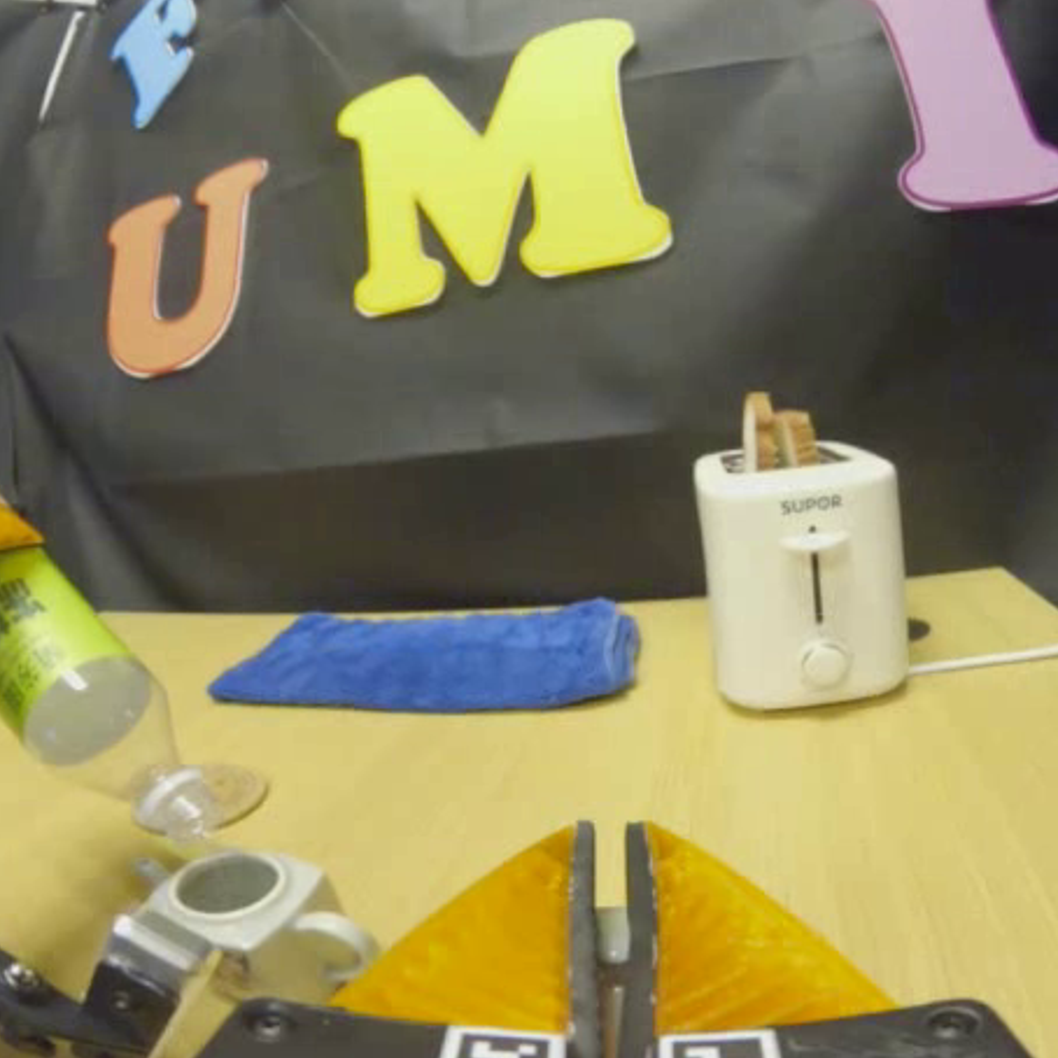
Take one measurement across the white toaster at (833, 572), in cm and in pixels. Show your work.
True span: about 12.0 cm
Opposite edges: (706, 584), (903, 566)
Span in pixels = sqrt((903 - 706)^2 + (584 - 566)^2) = 198 px
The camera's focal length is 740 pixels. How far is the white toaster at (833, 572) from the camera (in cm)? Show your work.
Depth = focal length * true span / span in pixels = 740 * 12.0 / 198 = 44.8 cm
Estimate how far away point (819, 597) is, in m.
0.423
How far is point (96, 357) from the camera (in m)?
0.890
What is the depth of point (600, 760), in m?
0.410
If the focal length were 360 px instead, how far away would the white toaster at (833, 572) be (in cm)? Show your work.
Depth = focal length * true span / span in pixels = 360 * 12.0 / 198 = 21.8 cm
